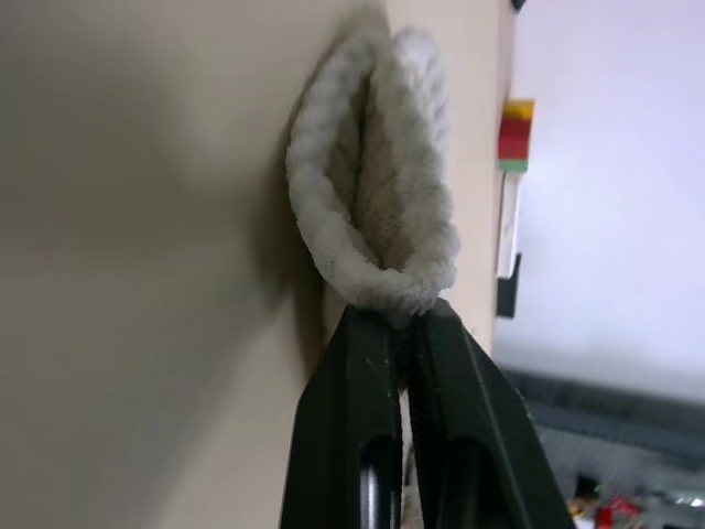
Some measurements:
**depth from camera for pixel (110, 79)
Give it in cm.**
6.5 centimeters

**how far is it pixel (285, 312) to pixel (110, 79)
Give it in cm.**
5.7 centimeters

**I need to know which of pixel (349, 154) and pixel (427, 485) is farther from the camera.**
Pixel (349, 154)

**Say which is more distant from the camera: pixel (418, 267) or pixel (33, 287).**
Pixel (418, 267)

**Tell me how far into the scene pixel (308, 226) sits, measured from the camera. Give it in cm.**
8.6 centimeters

